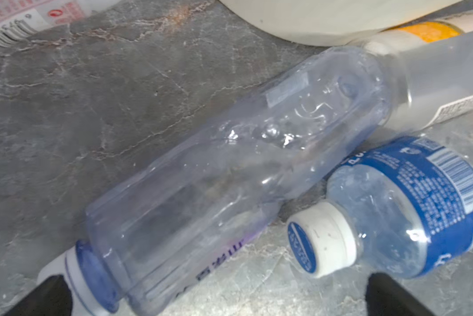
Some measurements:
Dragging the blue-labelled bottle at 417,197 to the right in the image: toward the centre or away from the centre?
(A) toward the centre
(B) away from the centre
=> (B) away from the centre
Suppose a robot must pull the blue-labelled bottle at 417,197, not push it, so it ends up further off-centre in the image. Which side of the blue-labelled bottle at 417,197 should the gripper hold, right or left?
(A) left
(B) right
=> (B) right
